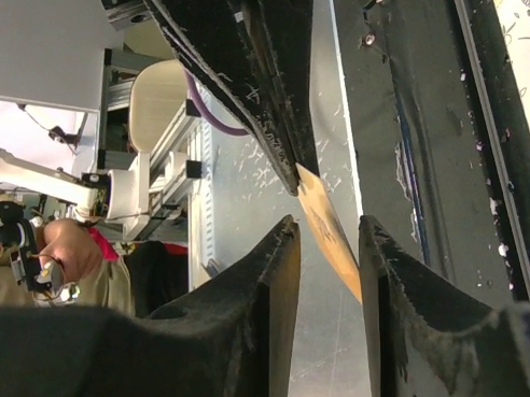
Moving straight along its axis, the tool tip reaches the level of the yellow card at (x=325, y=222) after 1.2 centimeters.
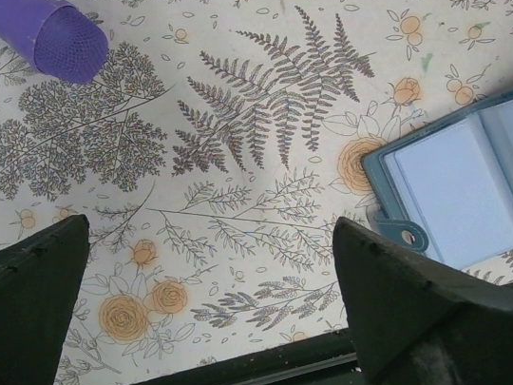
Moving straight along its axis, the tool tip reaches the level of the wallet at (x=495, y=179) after 9.0 centimeters.
